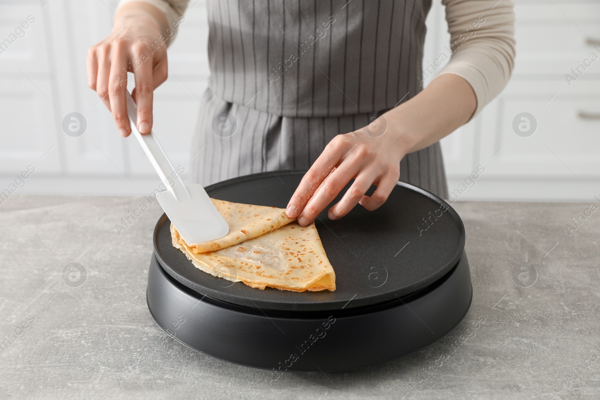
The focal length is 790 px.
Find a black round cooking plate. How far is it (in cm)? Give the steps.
Location: (348, 245)
Edge pixels: (156, 255), (463, 243)
Span in the image = sqrt((463 - 156)**2 + (255 - 243)**2) = 307 px
Physical span ~ 30.3 cm
Depth = focal length * physical span / span in the image = 790 * 30.3 / 307 = 78.0 cm
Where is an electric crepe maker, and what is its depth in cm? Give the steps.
Location: (324, 324)
Edge pixels: (149, 307), (468, 267)
Span in the image = sqrt((468 - 149)**2 + (307 - 267)**2) = 321 px
Physical span ~ 29.2 cm
Depth = focal length * physical span / span in the image = 790 * 29.2 / 321 = 71.9 cm
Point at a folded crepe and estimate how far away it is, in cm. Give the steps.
Location: (267, 257)
Edge pixels: (173, 245), (330, 264)
Span in the image = sqrt((330 - 173)**2 + (264 - 245)**2) = 158 px
Physical span ~ 15.3 cm
Depth = focal length * physical span / span in the image = 790 * 15.3 / 158 = 76.5 cm
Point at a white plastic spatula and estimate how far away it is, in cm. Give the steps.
Location: (179, 194)
Edge pixels: (125, 95), (210, 240)
Span in the image = sqrt((210 - 125)**2 + (240 - 95)**2) = 168 px
Physical span ~ 17.7 cm
Depth = focal length * physical span / span in the image = 790 * 17.7 / 168 = 83.2 cm
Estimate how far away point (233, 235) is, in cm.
80.7
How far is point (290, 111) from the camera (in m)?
1.025
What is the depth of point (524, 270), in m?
0.877
